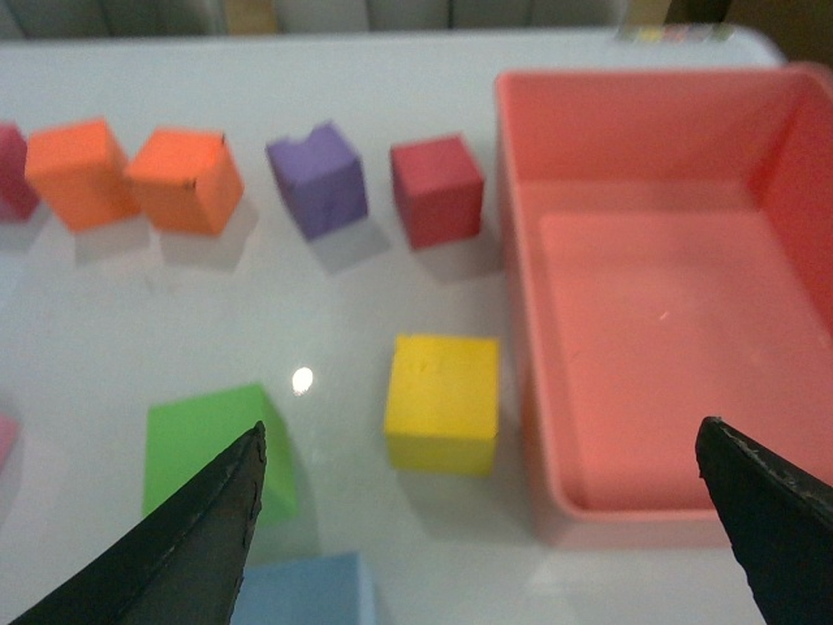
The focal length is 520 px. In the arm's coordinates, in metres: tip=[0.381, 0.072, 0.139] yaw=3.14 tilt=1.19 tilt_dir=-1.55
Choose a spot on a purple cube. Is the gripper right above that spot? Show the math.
Purple cube: at (319, 176)
Where the gripper would land: (450, 619)
Gap right in the picture ≈ -0.090 m
Gap up in the picture ≈ 0.281 m
Picture right, in the arm's axes = (cos(yaw), sin(yaw)) = (cos(3.14), sin(3.14)) = (-1.000, 0.002)
Picture up, in the arm's axes = (-sin(yaw), cos(yaw)) = (-0.002, -1.000)
Move = gap right · picture right + gap up · picture up = -0.090 · (-1.000, 0.002) + 0.281 · (-0.002, -1.000) = (0.089, -0.281) m
Target = tip + move = (0.381, 0.072) + (0.089, -0.281) = (0.470, -0.209) m
Length of the move = √(0.089² + (-0.281)²) = 0.295 m
Lined up (within 0.02 m)? 0.295 ≥ 0.02, so no
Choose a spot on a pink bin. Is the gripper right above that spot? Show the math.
Pink bin: at (667, 195)
Where the gripper would land: (450, 619)
Gap right in the picture ≈ 0.198 m
Gap up in the picture ≈ 0.319 m
Picture right, in the arm's axes = (cos(yaw), sin(yaw)) = (cos(3.14), sin(3.14)) = (-1.000, 0.002)
Picture up, in the arm's axes = (-sin(yaw), cos(yaw)) = (-0.002, -1.000)
Move = gap right · picture right + gap up · picture up = 0.198 · (-1.000, 0.002) + 0.319 · (-0.002, -1.000) = (-0.199, -0.319) m
Target = tip + move = (0.381, 0.072) + (-0.199, -0.319) = (0.182, -0.247) m
Length of the move = √((-0.199)² + (-0.319)²) = 0.376 m
Lined up (within 0.02 m)? 0.376 ≥ 0.02, so no
